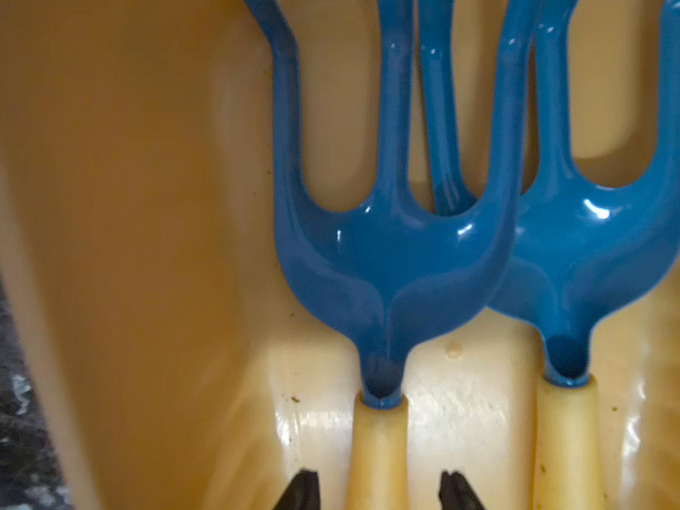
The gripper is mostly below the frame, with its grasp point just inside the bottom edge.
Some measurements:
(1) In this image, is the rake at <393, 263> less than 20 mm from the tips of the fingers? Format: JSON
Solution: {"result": false}
